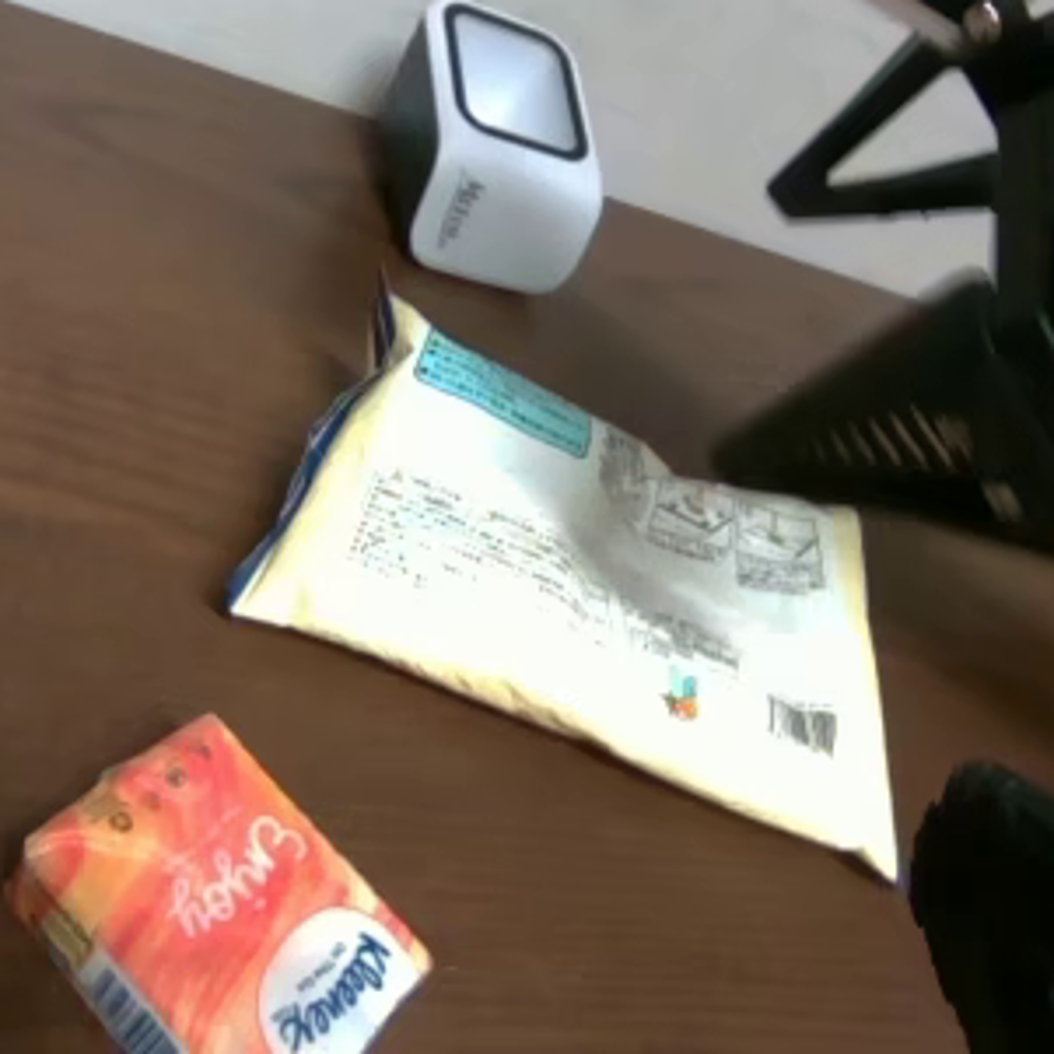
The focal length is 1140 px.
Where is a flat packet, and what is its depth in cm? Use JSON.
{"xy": [569, 583], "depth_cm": 35.5}
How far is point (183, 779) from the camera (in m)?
0.24
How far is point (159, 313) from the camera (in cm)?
40.2
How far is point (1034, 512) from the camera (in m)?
0.24
